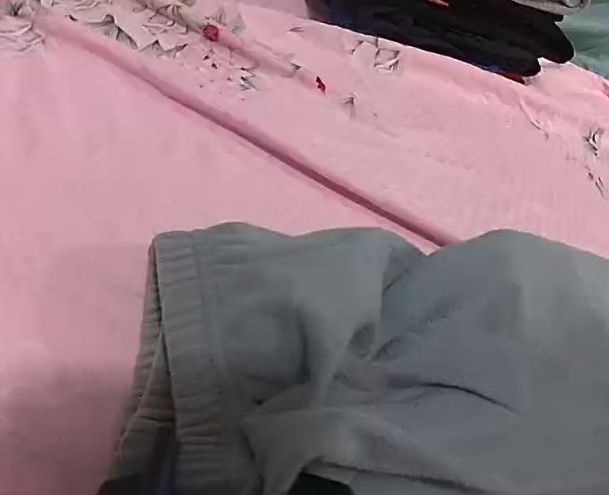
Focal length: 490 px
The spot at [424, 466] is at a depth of 11 cm.
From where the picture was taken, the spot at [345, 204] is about 25 cm away.
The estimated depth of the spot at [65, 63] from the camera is 27 cm.
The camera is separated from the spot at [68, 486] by 12 cm.
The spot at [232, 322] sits 12 cm from the camera.
